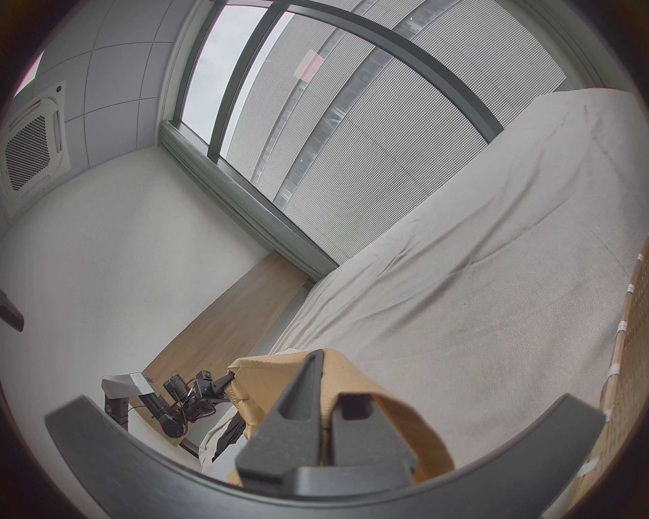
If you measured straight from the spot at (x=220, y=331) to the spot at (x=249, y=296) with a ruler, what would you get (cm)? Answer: 31.5
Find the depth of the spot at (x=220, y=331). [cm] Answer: 93.4
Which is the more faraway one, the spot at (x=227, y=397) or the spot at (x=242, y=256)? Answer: spot at (x=242, y=256)
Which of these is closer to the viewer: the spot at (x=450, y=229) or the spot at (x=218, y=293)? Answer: spot at (x=450, y=229)
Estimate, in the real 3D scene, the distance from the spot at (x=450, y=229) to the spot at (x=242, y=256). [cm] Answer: 139.8
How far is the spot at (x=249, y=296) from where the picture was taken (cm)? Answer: 116.3
